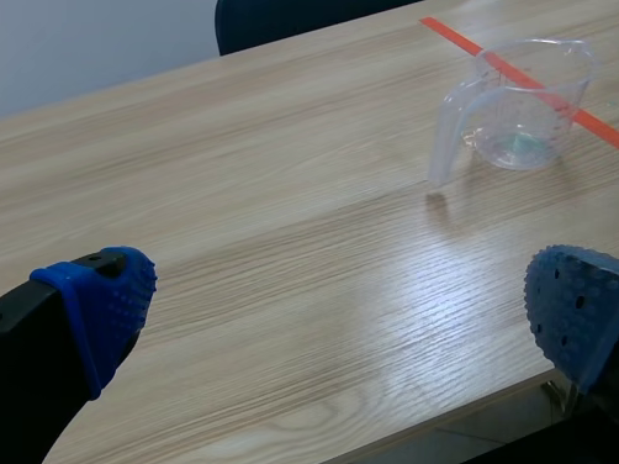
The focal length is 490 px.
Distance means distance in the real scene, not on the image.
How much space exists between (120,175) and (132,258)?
0.44m

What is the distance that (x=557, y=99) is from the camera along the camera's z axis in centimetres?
37.5

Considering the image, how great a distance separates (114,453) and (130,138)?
37.8 centimetres

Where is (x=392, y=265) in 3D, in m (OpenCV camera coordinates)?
(0.064, 0.026, 0.373)

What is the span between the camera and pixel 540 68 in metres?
0.43

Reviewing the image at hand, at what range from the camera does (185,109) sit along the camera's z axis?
23.55 inches

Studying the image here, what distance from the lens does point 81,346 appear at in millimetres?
90

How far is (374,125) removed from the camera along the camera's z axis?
51.9 centimetres

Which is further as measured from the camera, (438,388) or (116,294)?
(438,388)

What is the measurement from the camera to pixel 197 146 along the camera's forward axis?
53.3 cm

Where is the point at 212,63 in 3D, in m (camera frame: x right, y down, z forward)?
(-0.136, -0.236, 0.685)

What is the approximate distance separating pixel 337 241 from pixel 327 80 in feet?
0.92

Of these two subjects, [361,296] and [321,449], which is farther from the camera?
[361,296]

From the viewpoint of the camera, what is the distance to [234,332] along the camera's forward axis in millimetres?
345

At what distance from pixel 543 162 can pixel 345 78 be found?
26.8 cm

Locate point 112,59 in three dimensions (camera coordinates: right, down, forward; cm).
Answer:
(-31.6, -27.6, 77.8)

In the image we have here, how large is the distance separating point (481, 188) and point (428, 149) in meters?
0.07

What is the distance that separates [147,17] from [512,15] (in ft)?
1.80

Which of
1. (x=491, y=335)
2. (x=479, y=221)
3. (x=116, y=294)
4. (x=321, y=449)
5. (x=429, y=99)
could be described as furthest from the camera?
(x=429, y=99)

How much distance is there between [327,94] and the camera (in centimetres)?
57.9

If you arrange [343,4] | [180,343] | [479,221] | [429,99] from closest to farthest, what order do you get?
[180,343]
[479,221]
[429,99]
[343,4]

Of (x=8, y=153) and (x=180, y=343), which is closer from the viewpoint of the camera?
(x=180, y=343)

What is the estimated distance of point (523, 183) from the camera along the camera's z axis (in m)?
0.42
